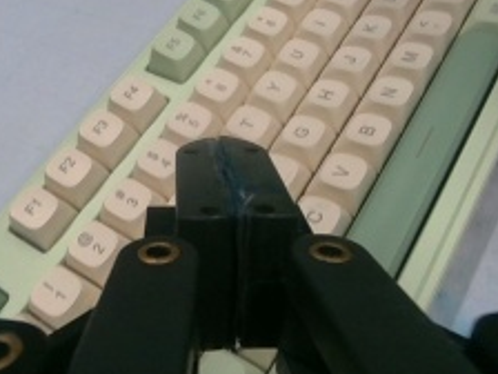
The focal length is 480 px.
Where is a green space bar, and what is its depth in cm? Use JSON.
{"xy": [390, 221], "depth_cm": 14.5}
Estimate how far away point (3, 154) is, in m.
0.24
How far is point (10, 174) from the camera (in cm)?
23.1
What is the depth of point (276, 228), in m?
0.08
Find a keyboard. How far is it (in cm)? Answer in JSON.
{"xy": [350, 54], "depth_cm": 18.1}
